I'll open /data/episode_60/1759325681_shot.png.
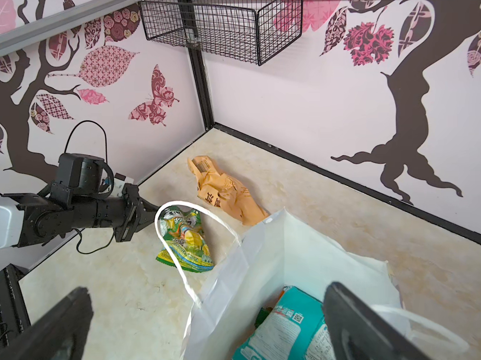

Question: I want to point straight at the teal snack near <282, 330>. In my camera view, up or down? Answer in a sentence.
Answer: Going by the hand-eye camera, the hand must shift toward the teal snack near <282, 330> down.

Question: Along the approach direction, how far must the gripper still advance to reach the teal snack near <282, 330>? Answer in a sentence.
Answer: Along where the gripper points, the separation between its tips and the teal snack near <282, 330> is 134 mm.

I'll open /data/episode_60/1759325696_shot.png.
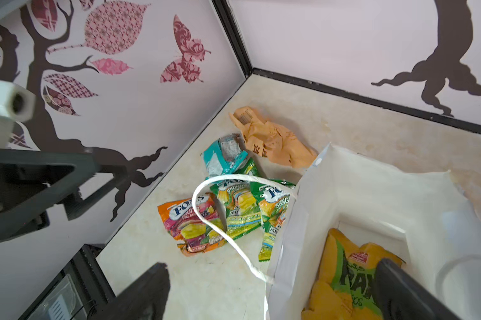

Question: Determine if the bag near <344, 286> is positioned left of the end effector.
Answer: No.

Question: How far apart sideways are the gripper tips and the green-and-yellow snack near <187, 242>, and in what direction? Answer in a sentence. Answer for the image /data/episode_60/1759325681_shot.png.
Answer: The horizontal offset in the image from the tool tip to the green-and-yellow snack near <187, 242> is 36 mm left.

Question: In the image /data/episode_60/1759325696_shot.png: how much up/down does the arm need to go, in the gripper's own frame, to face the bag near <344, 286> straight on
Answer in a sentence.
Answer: To line the gripper up with the bag near <344, 286> in its own frame, it must move 252 mm down.

